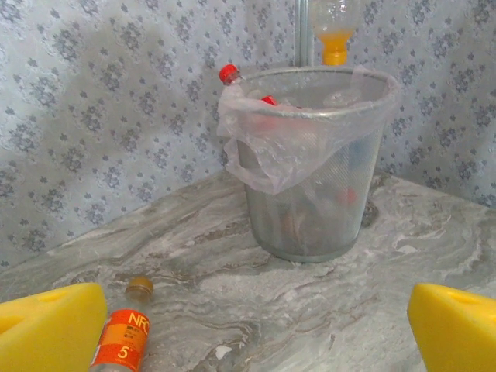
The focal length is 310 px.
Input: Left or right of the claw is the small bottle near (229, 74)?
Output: Left
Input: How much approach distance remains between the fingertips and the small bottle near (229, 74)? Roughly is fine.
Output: 43 centimeters
